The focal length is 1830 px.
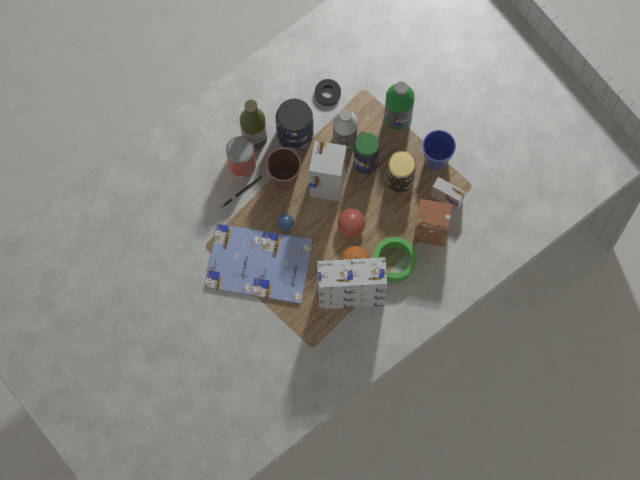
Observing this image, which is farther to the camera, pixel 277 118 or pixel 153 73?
pixel 153 73

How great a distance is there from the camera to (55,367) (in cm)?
423.9

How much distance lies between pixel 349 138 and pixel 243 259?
0.378 meters

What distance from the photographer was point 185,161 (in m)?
4.374

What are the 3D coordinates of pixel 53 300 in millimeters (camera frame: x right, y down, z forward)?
(-623, 142, 4282)

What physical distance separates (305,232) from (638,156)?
817 mm

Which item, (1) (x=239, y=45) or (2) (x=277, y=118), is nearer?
(2) (x=277, y=118)

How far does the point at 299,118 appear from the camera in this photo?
4256 mm

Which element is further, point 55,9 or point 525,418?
point 55,9

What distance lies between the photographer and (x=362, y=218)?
4277 mm

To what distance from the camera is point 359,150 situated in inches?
166.51

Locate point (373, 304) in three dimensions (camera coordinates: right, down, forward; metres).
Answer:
(0.124, 0.150, 4.255)

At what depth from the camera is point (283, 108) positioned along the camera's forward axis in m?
4.263

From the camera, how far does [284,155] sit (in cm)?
429.8

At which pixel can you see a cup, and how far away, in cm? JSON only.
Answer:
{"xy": [438, 149], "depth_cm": 437.5}

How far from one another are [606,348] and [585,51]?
3.472 ft

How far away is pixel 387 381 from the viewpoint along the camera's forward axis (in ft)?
16.478

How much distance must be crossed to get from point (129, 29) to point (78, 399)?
4.796 feet
